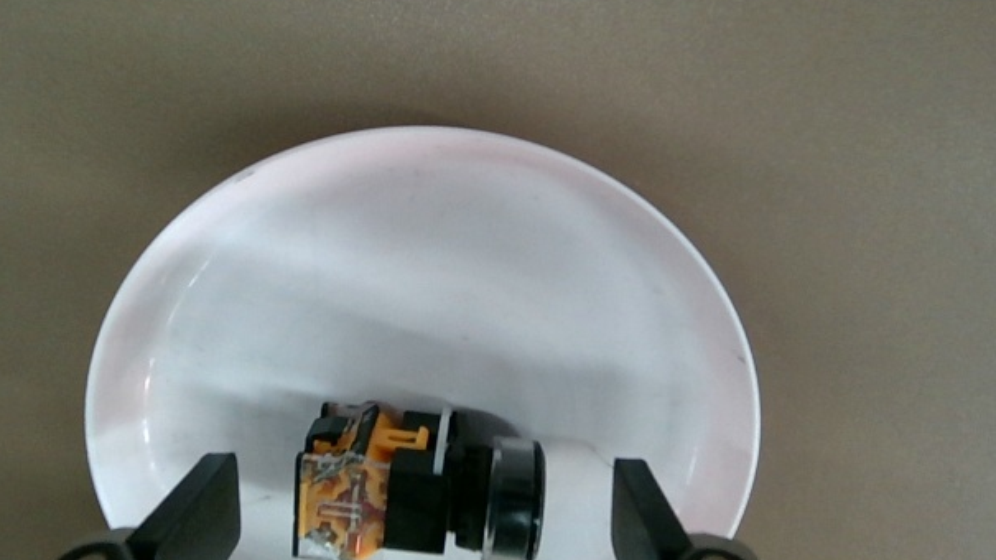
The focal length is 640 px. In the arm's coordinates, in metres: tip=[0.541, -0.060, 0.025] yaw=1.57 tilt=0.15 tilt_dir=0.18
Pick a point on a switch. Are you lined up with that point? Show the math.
Switch: pixel (414, 488)
Spot straight below the gripper: (431, 463)
Offset right in the image ≈ -0.005 m
Offset up in the image ≈ -0.004 m
Image right, in the arm's axes = (cos(yaw), sin(yaw)) = (cos(1.57), sin(1.57)) = (0.001, 1.000)
Image up, in the arm's axes = (-sin(yaw), cos(yaw)) = (-1.000, 0.001)
Move = offset right * image right + offset up * image up = -0.005 * (0.001, 1.000) + (-0.004) * (-1.000, 0.001) = (0.004, -0.005) m
New position = tip + move = (0.541, -0.060) + (0.004, -0.005) = (0.545, -0.065) m
Length of the move = sqrt(0.004^2 + (-0.005)^2) = 0.006 m
Lined up (within 0.02 m)? 0.006 < 0.02, so yes
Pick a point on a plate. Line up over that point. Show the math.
Plate: pixel (437, 157)
Spot straight below the gripper: (431, 463)
Offset right in the image ≈ 0.003 m
Offset up in the image ≈ 0.079 m
Image right, in the arm's axes = (cos(yaw), sin(yaw)) = (cos(1.57), sin(1.57)) = (0.001, 1.000)
Image up, in the arm's axes = (-sin(yaw), cos(yaw)) = (-1.000, 0.001)
Move = offset right * image right + offset up * image up = 0.003 * (0.001, 1.000) + 0.079 * (-1.000, 0.001) = (-0.079, 0.003) m
New position = tip + move = (0.541, -0.060) + (-0.079, 0.003) = (0.462, -0.057) m
Length of the move = sqrt((-0.079)^2 + 0.003^2) = 0.079 m
Lined up to begin with (within 0.02 m)? 0.079 >= 0.02, so no
